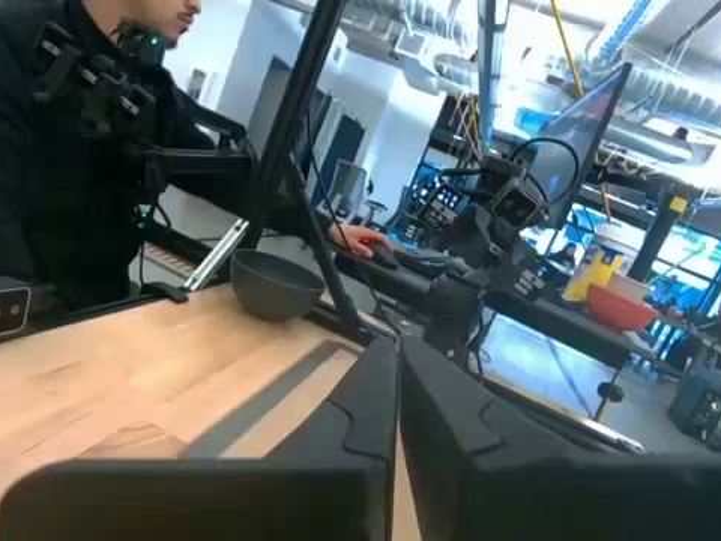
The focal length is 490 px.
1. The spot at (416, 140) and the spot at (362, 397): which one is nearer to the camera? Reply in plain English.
The spot at (362, 397).
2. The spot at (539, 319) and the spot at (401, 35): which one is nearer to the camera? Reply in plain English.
The spot at (539, 319).
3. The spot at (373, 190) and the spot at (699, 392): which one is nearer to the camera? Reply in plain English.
The spot at (699, 392).
